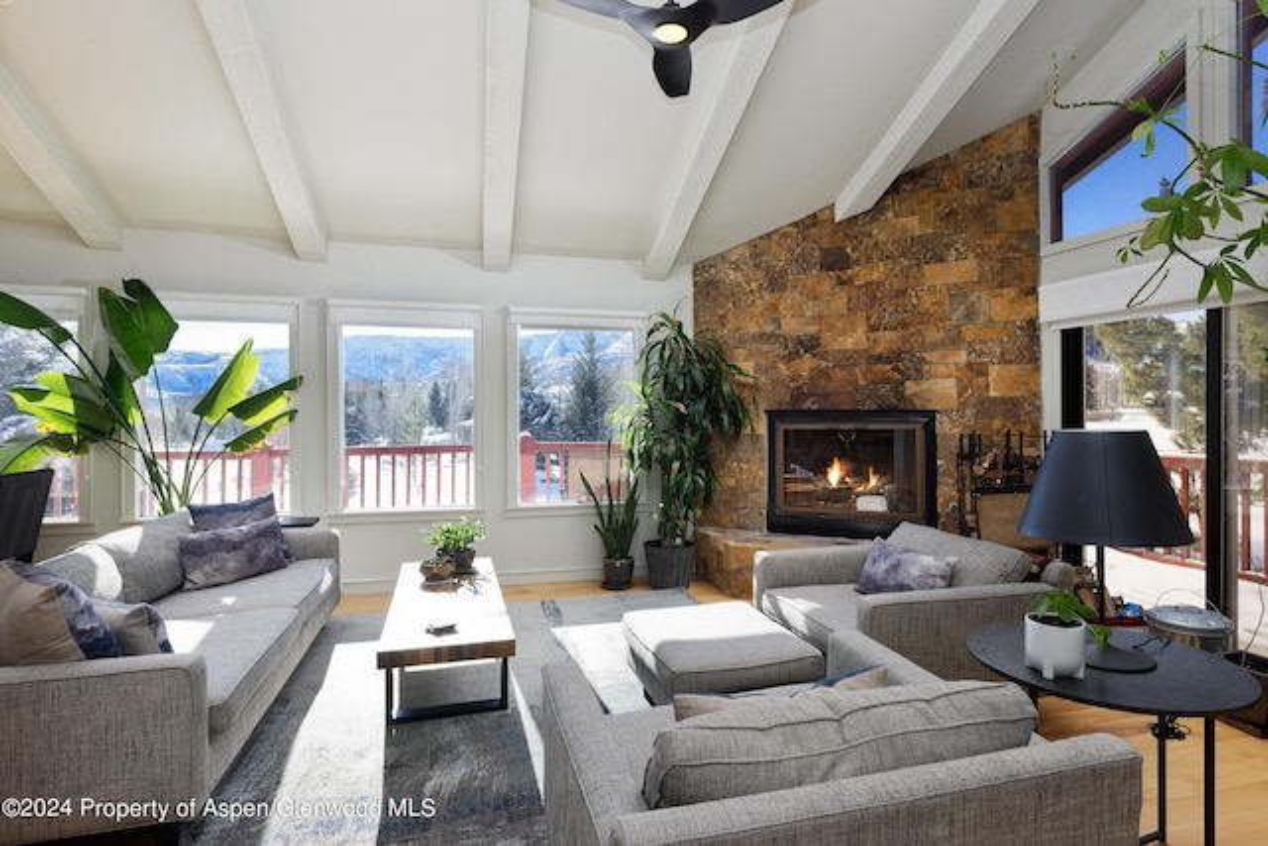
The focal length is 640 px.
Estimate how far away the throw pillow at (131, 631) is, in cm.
200.8
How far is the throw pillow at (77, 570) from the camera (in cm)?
261.3
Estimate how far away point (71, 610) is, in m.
1.903
